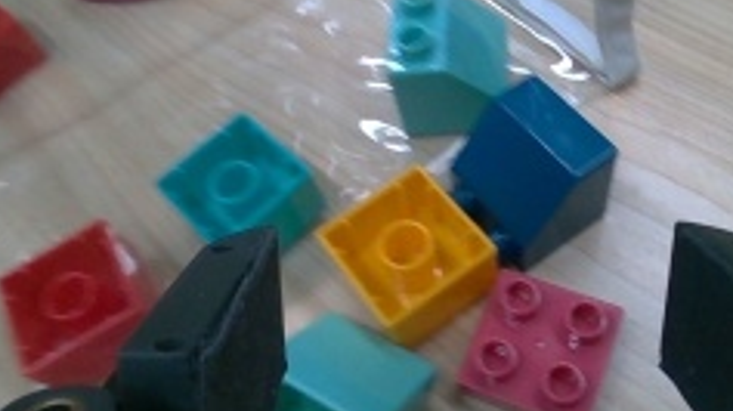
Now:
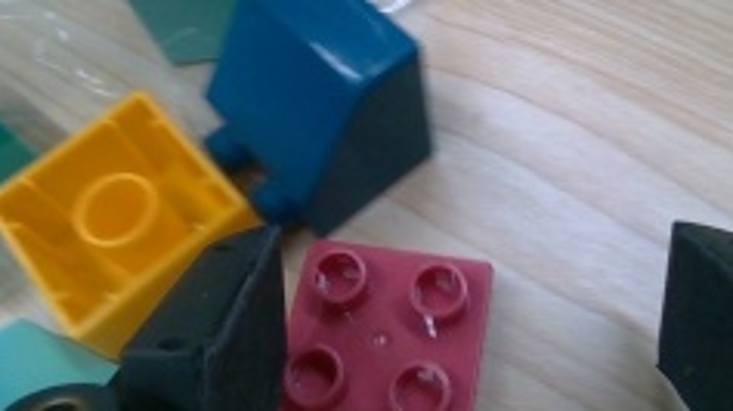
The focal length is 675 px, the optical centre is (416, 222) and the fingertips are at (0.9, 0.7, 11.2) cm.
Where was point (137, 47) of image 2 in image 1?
[384, 122]
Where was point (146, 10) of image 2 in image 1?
[406, 103]
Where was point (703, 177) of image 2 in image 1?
out of view
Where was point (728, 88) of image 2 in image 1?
out of view
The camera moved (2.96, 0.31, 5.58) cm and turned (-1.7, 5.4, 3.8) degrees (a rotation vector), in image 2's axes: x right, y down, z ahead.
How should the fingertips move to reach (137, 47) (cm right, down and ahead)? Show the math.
In image 1: (384, 122)
Lens distortion: small
Corrected for the turn = (384, 122) rotated by (1.7, -5.4, -3.8) degrees = (312, 105)
Parallax in x = 312 − 137 = 175 px
Pixels from centre = 312 − 416 = -104 px
Depth = (focal length × move right − pixels from centre × move ahead) ÷ parallax = (675 × 2.96 − (-104) × 5.58) ÷ 175 = (1998 − (-580.32)) ÷ 175 = 2578.32 ÷ 175 = 14.7 cm
Right of the camera = (x − centre x) × depth ÷ focal length = (137 − 416) × 14.7 ÷ 675 = -6.1 cm
Down from the camera = (y − centre y) × depth ÷ focal length = (47 − 222) × 14.7 ÷ 675 = -3.8 cm
Offset = (right, down, depth) − fingertips = (-6.1, -3.8, 14.7) − (0.9, 0.7, 11.2) = (-7.0, -4.5, 3.5) cm
If I closed now, would that point be between the fingertips? no
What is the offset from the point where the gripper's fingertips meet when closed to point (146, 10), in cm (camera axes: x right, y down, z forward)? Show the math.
In image 1: (406, 103)
Lens distortion: small
Corrected for the turn = (406, 103) rotated by (1.7, -5.4, -3.8) degrees = (333, 84)
Parallax in x = 333 − 146 = 187 px
Pixels from centre = 333 − 416 = -83 px
Depth = (focal length × move right − pixels from centre × move ahead) ÷ parallax = (675 × 2.96 − (-83) × 5.58) ÷ 187 = (1998 − (-463.14)) ÷ 187 = 2461.14 ÷ 187 = 13.2 cm
Right of the camera = (x − centre x) × depth ÷ focal length = (146 − 416) × 13.2 ÷ 675 = -5.3 cm
Down from the camera = (y − centre y) × depth ÷ focal length = (10 − 222) × 13.2 ÷ 675 = -4.1 cm
Offset = (right, down, depth) − fingertips = (-5.3, -4.1, 13.2) − (0.9, 0.7, 11.2) = (-6.2, -4.8, 2.0) cm
If I closed now, would that point be between the fingertips? no
